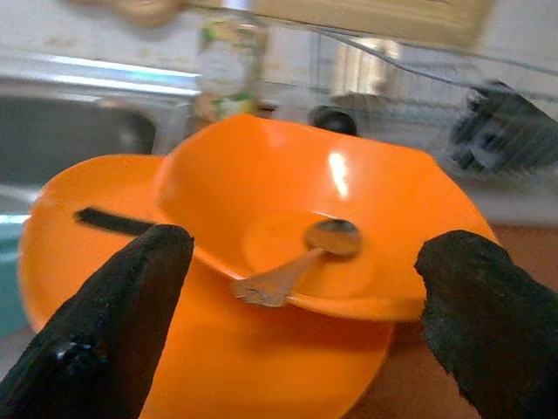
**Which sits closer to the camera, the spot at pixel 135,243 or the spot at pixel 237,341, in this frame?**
spot at pixel 135,243

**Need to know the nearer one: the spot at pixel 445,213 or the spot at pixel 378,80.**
spot at pixel 445,213

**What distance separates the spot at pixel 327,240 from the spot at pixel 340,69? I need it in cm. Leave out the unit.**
29.9

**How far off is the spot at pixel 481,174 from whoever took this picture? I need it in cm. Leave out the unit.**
38.4

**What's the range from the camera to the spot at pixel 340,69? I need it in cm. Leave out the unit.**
46.0

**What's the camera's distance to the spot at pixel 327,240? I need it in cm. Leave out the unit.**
24.7

